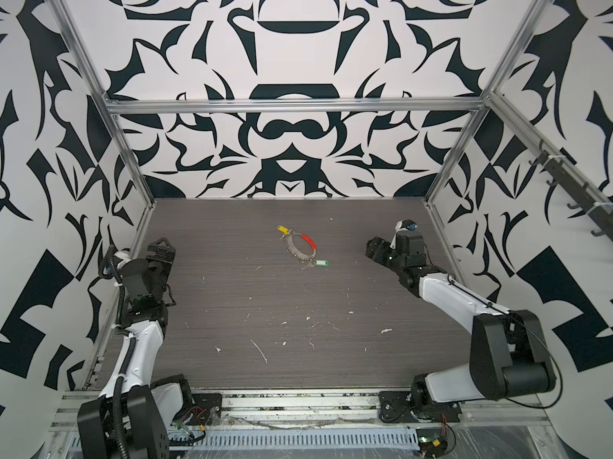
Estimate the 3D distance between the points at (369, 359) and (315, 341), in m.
0.156
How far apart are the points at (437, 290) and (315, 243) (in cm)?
52.2
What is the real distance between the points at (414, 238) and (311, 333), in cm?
40.6
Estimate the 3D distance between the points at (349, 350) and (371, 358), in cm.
6.3
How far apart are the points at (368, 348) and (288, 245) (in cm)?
42.7
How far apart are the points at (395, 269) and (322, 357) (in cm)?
32.3
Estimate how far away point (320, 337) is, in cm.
87.8
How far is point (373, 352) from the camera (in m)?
0.844
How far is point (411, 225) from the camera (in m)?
0.815
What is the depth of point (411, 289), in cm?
68.4
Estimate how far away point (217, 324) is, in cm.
90.3
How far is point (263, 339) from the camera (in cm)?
87.0
